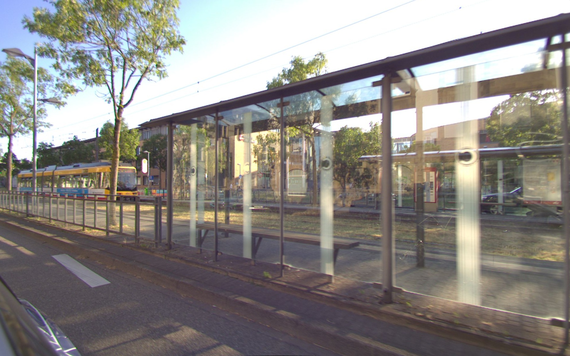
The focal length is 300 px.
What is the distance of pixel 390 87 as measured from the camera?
2968 mm

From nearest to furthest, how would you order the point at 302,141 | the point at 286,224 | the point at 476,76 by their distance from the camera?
the point at 476,76 < the point at 286,224 < the point at 302,141

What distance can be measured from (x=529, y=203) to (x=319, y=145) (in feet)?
40.9

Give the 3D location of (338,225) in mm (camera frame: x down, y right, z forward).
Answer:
(1753, 2142, 11020)

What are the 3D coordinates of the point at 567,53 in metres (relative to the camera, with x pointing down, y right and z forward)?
(-0.89, 2.13, 2.20)

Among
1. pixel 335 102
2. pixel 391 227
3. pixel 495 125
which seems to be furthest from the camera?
pixel 495 125

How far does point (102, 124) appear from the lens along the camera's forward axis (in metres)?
32.6

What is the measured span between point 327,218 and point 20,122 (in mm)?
17515

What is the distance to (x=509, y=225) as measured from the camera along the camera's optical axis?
31.5 feet

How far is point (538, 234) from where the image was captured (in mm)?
8897

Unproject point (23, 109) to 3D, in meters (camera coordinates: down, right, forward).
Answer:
(-4.11, -16.21, 18.67)

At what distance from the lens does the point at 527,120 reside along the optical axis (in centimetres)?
1732

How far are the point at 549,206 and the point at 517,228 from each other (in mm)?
3462

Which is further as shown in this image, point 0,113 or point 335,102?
point 0,113

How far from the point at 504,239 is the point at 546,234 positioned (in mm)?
1981

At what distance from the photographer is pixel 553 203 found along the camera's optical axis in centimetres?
1129

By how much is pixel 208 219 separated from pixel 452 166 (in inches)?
1217

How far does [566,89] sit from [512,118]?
71.5ft

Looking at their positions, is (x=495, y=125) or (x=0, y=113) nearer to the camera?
(x=0, y=113)

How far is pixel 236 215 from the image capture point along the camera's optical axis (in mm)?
15049

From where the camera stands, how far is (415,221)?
11.3 m

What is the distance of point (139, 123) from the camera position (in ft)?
19.1

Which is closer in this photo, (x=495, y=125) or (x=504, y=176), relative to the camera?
(x=504, y=176)
